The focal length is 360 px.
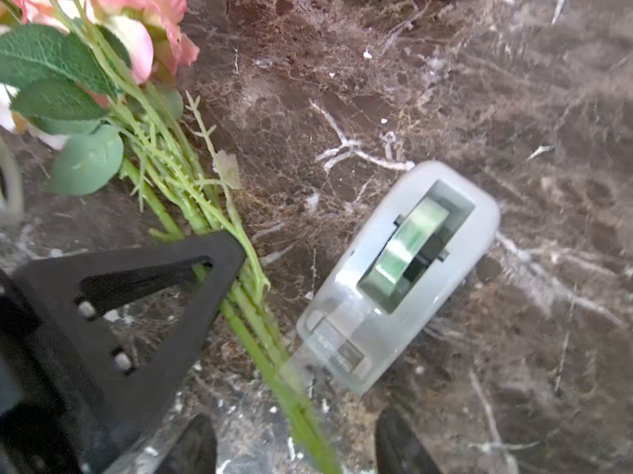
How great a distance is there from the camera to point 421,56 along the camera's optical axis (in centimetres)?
27.5

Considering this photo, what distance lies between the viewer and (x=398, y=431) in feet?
0.281

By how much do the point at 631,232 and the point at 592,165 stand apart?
44 millimetres

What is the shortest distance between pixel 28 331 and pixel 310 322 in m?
0.115

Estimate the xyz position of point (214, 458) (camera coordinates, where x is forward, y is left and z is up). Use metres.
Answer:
(0.097, 0.028, -0.055)

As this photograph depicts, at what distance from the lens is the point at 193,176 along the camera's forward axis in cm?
17.1

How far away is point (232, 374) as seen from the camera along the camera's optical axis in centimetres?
21.5

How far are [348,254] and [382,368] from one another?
5.6cm

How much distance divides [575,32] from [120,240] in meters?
0.357

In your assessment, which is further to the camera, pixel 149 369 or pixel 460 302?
pixel 460 302

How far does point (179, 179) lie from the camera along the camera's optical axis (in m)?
0.163

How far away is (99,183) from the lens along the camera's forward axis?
16.7cm

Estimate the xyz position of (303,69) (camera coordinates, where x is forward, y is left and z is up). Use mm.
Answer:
(278, 11, 122)

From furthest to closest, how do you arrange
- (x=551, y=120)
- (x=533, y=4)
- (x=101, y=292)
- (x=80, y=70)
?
(x=533, y=4) > (x=551, y=120) > (x=80, y=70) > (x=101, y=292)

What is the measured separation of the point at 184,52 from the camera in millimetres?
191

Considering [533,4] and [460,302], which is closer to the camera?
[460,302]

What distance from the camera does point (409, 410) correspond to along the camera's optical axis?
8.08 inches

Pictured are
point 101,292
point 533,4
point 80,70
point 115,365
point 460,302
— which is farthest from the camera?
point 533,4

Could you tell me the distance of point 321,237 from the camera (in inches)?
9.35

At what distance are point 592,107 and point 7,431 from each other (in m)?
0.334

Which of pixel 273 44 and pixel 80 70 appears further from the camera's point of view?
pixel 273 44

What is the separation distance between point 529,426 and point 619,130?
0.186 metres

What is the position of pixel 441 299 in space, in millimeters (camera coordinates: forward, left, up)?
(180, -60, -28)
